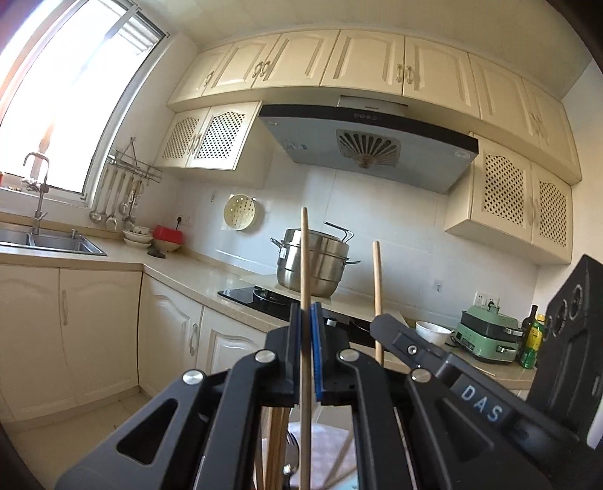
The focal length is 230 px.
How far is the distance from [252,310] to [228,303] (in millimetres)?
86

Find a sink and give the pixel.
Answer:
[45,241]

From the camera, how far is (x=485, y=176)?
0.753 m

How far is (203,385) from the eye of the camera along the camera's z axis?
6.2cm

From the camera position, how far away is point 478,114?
66.1 centimetres

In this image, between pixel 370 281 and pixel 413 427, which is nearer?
pixel 413 427

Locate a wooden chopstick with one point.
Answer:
[305,264]

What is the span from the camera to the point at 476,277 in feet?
3.318

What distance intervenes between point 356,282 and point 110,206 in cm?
156.4

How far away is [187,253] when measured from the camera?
1.511 meters

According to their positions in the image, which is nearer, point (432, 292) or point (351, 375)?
point (351, 375)

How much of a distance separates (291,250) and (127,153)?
1.256 meters

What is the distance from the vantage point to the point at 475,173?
76.3 centimetres

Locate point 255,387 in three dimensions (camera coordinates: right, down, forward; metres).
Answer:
(-0.015, 0.043, 0.064)

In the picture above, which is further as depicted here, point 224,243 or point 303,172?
point 224,243

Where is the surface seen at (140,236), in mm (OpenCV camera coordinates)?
(-1000, -100, 1165)

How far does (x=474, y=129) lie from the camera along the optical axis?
2.420ft

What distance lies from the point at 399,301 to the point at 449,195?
0.636m

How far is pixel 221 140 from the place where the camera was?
1.140 metres
